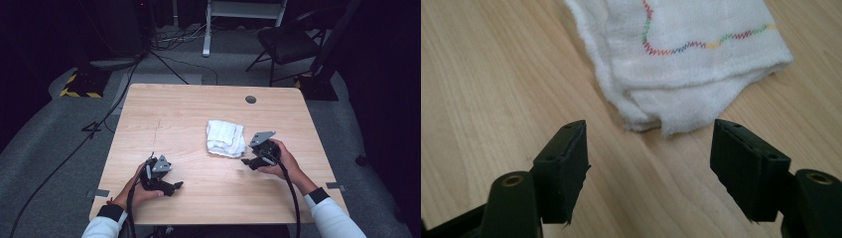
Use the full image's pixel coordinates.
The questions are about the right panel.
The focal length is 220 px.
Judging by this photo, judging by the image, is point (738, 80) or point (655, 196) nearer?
point (655, 196)

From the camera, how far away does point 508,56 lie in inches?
5.81

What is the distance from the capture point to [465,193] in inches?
4.65

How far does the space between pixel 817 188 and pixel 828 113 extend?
160 millimetres

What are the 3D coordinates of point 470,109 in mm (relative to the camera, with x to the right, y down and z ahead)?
(-99, -6, 133)

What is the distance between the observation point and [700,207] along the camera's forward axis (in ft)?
0.442

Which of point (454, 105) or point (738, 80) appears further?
point (738, 80)

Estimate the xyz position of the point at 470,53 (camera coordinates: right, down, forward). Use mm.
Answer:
(-108, -44, 144)

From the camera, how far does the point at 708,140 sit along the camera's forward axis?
0.150 m

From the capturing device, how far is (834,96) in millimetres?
180

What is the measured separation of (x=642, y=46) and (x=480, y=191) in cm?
13.2

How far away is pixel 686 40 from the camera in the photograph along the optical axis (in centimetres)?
15.4

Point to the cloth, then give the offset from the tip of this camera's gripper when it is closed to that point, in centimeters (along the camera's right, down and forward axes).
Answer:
[684,54], offset (2.9, -5.2, 4.0)

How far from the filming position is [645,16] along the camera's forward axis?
0.149m

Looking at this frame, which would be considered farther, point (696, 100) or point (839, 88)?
point (839, 88)

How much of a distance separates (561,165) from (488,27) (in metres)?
0.143

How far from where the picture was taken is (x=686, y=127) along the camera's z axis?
0.478 ft

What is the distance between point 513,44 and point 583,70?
0.172ft
